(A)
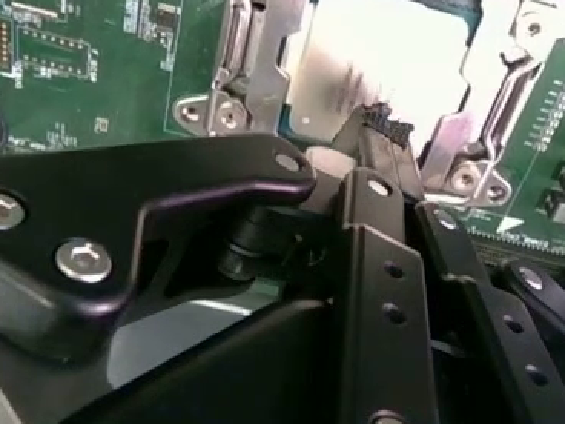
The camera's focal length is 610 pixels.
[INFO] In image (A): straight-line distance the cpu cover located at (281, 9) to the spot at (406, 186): 6cm.
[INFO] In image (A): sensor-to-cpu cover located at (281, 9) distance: 15cm.
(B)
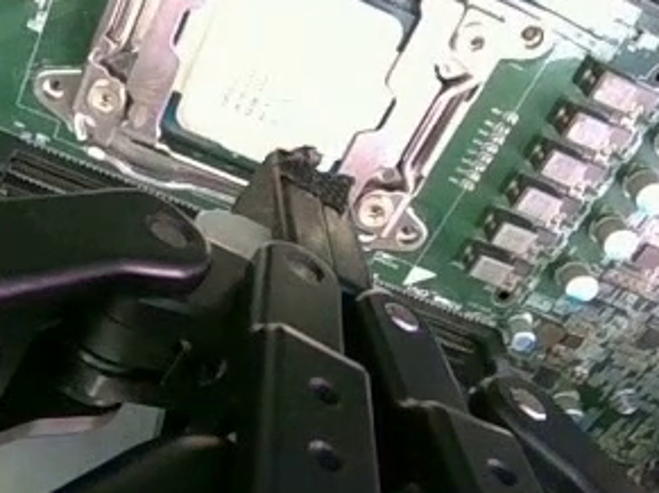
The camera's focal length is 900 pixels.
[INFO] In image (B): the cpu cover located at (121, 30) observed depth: 19cm.
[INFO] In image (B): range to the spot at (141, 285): 10cm.
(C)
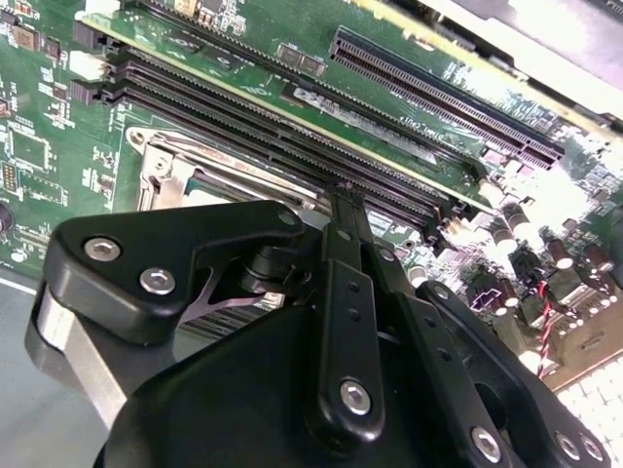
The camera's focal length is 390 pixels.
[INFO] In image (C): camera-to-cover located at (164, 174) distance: 16cm.
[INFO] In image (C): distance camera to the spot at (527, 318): 18cm.
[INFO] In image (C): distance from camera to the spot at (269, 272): 11cm.
